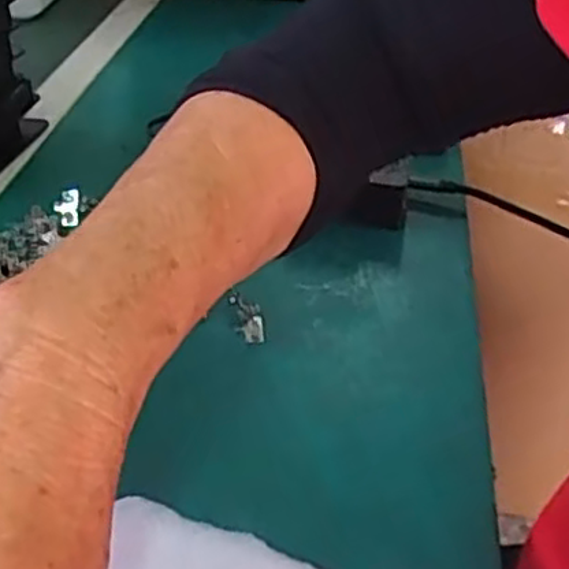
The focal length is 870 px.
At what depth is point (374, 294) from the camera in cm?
50.7

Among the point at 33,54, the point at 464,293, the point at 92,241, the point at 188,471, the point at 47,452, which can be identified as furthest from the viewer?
the point at 33,54

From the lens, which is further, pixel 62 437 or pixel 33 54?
pixel 33 54

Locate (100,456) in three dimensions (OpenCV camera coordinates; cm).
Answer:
(-5.0, 4.6, 24.0)

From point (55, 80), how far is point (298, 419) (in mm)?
425

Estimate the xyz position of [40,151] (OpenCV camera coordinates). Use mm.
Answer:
(-174, -94, 603)

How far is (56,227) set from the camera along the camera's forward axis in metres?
0.516

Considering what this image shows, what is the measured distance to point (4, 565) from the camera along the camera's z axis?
21.5 cm

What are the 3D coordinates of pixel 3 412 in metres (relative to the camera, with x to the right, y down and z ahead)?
(-0.075, 0.034, 0.232)

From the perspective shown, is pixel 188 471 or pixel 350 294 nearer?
pixel 188 471

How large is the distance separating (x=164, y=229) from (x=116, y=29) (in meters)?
0.612

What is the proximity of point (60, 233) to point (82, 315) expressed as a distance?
279 mm

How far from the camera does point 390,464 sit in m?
0.409

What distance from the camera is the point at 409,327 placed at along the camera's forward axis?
47.8 cm

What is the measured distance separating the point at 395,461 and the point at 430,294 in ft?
0.404

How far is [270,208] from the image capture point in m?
0.299

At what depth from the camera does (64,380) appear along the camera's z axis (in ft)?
0.784

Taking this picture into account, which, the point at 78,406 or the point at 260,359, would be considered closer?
the point at 78,406

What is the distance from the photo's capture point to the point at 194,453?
0.408 meters

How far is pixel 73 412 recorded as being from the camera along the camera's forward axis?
9.34 inches

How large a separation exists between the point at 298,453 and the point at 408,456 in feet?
0.162

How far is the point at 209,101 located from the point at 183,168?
3.4cm

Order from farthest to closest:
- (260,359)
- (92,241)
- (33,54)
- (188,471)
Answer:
(33,54) > (260,359) > (188,471) > (92,241)
